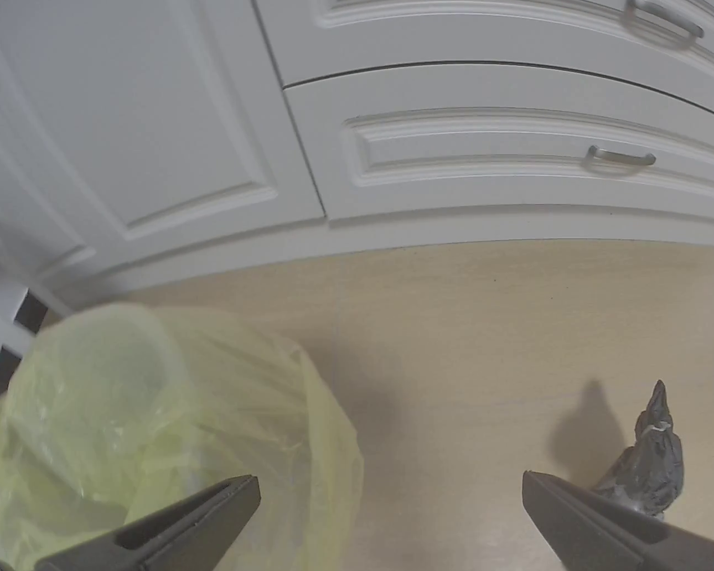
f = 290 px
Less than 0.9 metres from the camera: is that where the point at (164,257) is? yes
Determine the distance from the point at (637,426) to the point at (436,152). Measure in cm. 35.3 centimetres
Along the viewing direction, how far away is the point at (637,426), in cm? 16.1 centimetres
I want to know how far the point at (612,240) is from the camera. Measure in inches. 15.4 inches
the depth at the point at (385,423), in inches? 11.7 inches
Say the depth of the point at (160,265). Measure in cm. 50.1 centimetres
